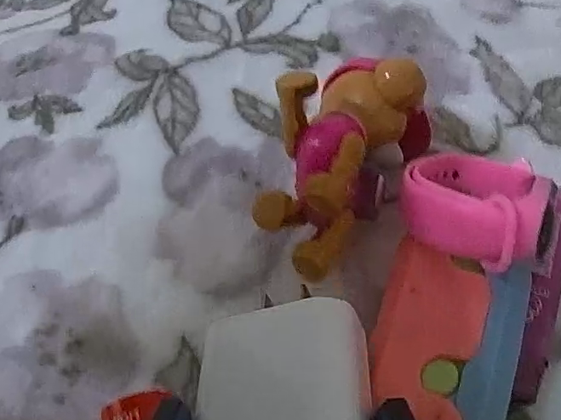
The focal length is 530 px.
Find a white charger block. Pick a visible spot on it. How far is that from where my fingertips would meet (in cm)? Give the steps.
Where the fingertips would meet: at (281, 419), depth ≈ 12.9 cm
White charger block: at (283, 395), depth ≈ 10.6 cm
Forward = object depth − fingertip depth = 10.6 − 12.9 = -2.3 cm
Right of the fingertips ≈ 0.0 cm
Down from the fingertips ≈ -1.2 cm
Straight-line distance = √(forward² + right² + down²) = √((-2.3)² + 0.0² + (-1.2)²) = 2.6 cm
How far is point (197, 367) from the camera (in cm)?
15.4
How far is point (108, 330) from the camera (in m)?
0.160
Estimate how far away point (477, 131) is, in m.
0.194
